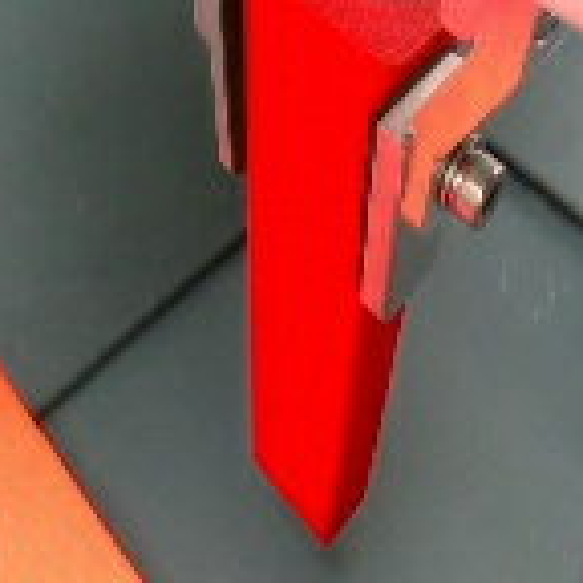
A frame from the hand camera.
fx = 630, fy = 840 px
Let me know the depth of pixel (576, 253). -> 34.1 cm
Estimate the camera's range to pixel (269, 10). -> 12.5 cm
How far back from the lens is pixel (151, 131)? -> 31.2 cm
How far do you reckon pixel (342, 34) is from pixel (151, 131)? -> 21.4 cm
